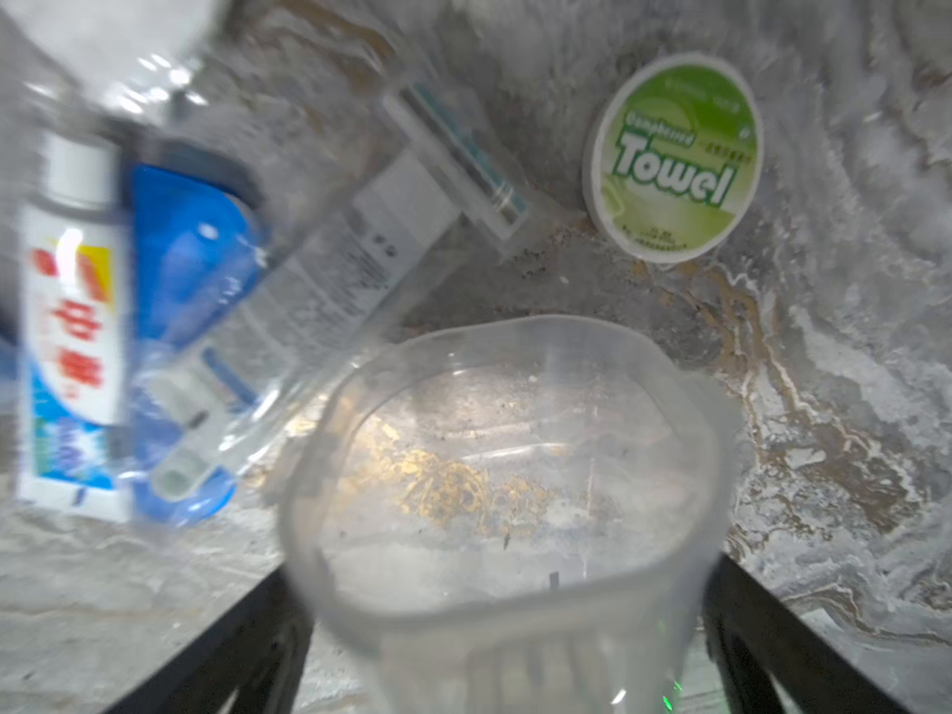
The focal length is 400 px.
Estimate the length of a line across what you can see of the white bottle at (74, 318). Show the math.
True size ≈ 10.2 cm
Opposite edges: (73, 512), (76, 138)
Size in the image = sqrt((76 - 73)^2 + (512 - 138)^2) = 374 px
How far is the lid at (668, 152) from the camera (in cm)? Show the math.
True size ≈ 4.5 cm
Opposite edges: (600, 117), (752, 195)
Size in the image = sqrt((752 - 600)^2 + (195 - 117)^2) = 171 px
Distance = focal length * true size / size in the image = 400 * 4.5 / 171 = 10.5 cm
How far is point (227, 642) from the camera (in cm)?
6.6
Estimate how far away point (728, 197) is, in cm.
10.6
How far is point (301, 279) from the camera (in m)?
0.105
